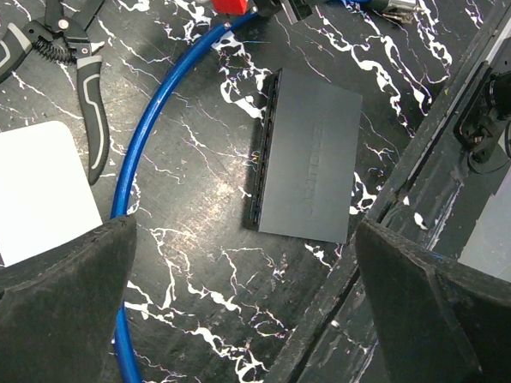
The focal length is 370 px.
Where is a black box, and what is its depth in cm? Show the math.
Location: (303, 181)
Opposite edges: (297, 236), (316, 79)
Apparent size = sqrt((316 - 297)^2 + (236 - 79)^2) = 158 px
Actual size ≈ 15.7 cm
Distance = focal length * actual size / apparent size = 370 * 15.7 / 158 = 36.8 cm
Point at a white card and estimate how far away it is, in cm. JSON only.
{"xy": [23, 160], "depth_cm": 26.5}
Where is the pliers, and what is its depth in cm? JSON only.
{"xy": [51, 27], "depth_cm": 29.0}
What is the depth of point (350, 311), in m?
0.409
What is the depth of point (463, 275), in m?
0.087
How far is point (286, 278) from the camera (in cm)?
37.5
